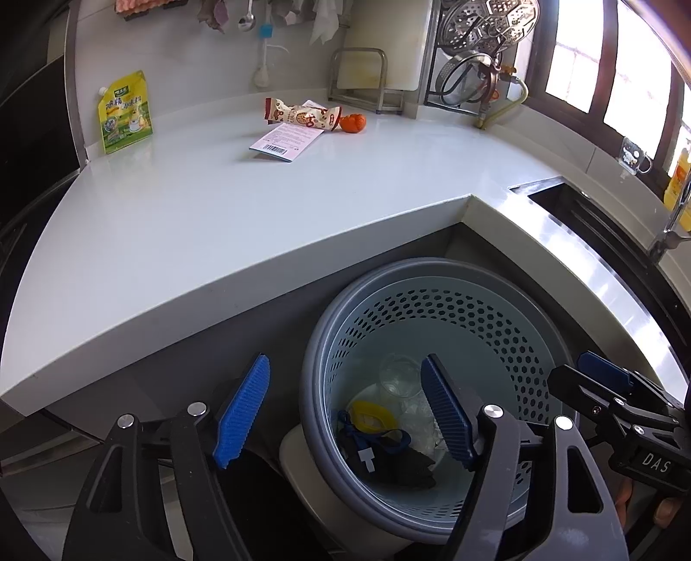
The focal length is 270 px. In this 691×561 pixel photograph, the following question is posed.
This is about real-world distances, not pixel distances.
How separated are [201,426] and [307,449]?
0.361m

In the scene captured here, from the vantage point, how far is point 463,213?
0.869ft

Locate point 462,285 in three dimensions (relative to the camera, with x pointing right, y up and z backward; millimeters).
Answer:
(131, 3, -277)

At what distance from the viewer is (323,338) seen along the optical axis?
0.642ft

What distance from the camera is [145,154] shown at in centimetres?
30.2

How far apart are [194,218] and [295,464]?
0.364 metres

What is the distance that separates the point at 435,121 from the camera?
0.559m

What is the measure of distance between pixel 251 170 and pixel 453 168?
0.804ft

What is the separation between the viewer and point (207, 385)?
196 millimetres

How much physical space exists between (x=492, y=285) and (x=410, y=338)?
0.432 ft

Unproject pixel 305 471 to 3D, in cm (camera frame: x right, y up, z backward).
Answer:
(-6.2, -27.9, -33.0)

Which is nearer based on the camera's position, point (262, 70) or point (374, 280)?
point (374, 280)

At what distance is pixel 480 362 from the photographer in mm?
315

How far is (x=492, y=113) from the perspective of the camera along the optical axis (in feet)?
1.935

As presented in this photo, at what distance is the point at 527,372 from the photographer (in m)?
0.247

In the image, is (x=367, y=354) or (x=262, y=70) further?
(x=262, y=70)
